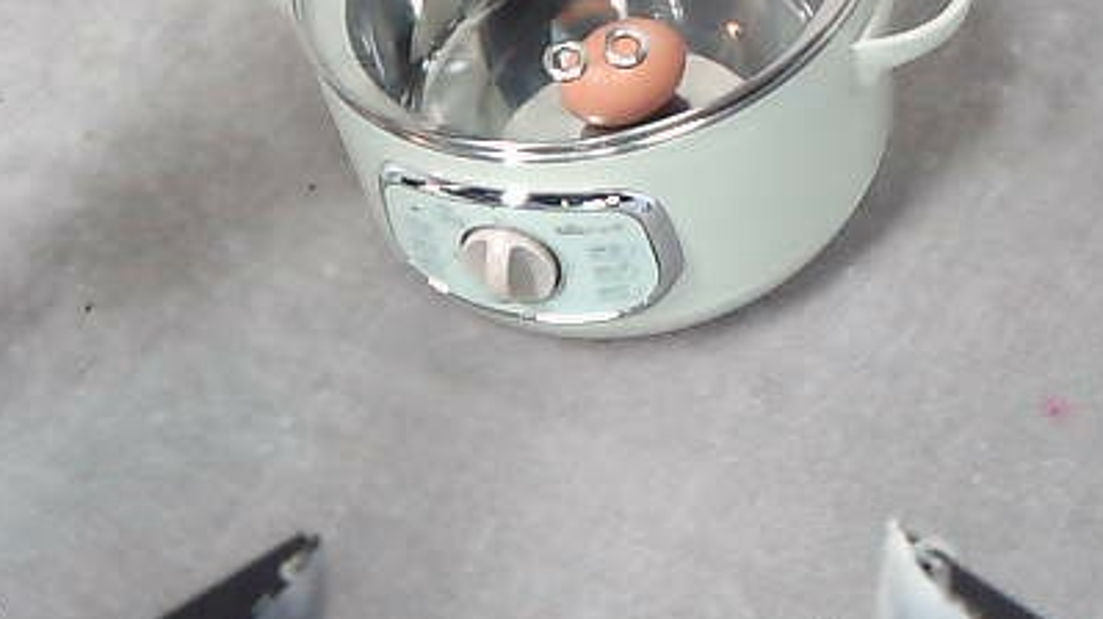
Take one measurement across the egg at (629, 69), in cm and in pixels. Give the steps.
Physical span ≈ 6.0 cm
Endpoints: (561, 101), (684, 44)
Apparent span = sqrt((684 - 561)^2 + (101 - 44)^2) = 136 px
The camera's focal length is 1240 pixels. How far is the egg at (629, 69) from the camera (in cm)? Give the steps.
Distance from the camera = focal length * physical span / apparent span = 1240 * 6.0 / 136 = 54.7 cm
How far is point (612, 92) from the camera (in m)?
0.537
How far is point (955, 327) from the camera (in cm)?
52.8
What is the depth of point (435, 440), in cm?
53.8
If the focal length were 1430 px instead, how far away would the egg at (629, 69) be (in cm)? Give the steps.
Distance from the camera = focal length * physical span / apparent span = 1430 * 6.0 / 136 = 63.1 cm
